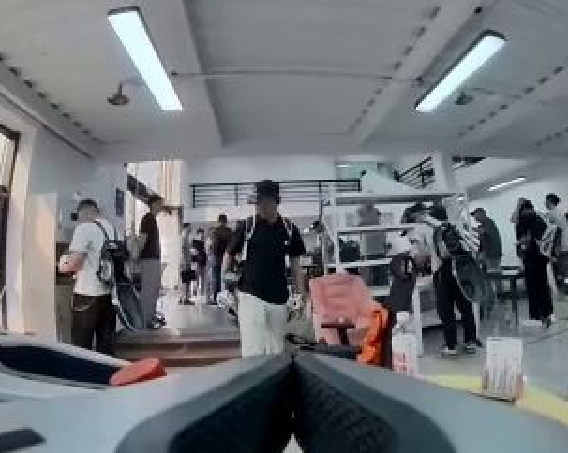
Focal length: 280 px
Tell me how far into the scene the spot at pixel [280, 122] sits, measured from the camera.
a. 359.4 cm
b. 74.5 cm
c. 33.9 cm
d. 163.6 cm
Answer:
a. 359.4 cm
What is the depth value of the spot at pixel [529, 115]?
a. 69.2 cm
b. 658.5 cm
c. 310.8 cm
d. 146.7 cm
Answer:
c. 310.8 cm
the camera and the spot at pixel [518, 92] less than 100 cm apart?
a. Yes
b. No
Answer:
b. No
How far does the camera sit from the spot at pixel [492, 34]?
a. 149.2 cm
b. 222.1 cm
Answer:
a. 149.2 cm
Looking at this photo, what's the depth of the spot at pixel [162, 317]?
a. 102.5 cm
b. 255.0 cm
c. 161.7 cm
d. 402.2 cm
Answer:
d. 402.2 cm
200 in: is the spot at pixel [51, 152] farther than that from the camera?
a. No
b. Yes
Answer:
a. No
